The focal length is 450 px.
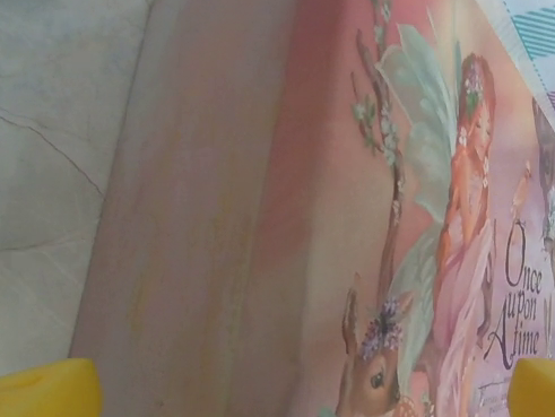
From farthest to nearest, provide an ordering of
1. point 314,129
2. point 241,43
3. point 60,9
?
point 60,9 → point 241,43 → point 314,129

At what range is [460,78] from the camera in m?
0.124

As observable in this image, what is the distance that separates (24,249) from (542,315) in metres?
0.216

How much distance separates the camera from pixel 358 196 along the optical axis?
8.9 cm

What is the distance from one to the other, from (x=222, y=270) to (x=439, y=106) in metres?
0.071

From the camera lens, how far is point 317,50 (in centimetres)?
8.8

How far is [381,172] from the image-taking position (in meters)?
0.095

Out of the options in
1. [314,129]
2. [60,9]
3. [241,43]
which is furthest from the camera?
[60,9]

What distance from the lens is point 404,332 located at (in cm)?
10.5

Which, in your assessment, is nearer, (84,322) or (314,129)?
(314,129)

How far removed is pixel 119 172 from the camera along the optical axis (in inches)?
5.42

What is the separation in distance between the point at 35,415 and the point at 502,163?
0.152 m

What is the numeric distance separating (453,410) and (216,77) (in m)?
0.117

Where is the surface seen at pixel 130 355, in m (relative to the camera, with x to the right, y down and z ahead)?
(-0.037, 0.037, 0.113)

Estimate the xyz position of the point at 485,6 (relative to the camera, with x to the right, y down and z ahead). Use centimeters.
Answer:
(17.9, -17.4, 37.2)

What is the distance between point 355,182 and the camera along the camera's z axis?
0.088m

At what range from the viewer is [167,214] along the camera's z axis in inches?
4.30

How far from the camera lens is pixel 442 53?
0.381ft

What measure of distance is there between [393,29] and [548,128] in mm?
147

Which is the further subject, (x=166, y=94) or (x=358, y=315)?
(x=166, y=94)

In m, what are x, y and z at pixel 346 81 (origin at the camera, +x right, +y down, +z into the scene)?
(0.014, -0.025, 0.087)

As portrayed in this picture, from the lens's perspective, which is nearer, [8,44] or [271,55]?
[271,55]
